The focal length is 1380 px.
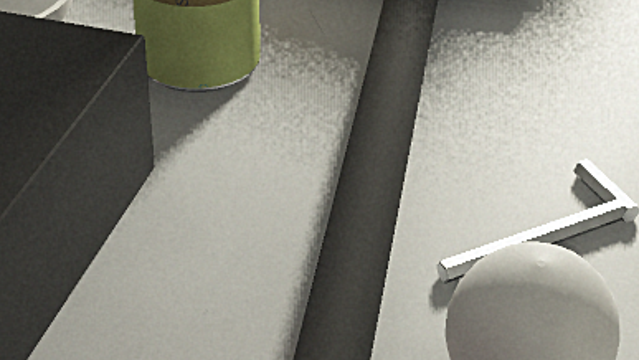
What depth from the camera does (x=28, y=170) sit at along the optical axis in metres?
0.455

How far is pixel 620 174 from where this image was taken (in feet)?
1.827

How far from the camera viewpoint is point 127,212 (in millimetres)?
537

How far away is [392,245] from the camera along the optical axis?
0.502 meters

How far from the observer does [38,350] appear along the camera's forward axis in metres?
0.479

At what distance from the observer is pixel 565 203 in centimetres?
54.2
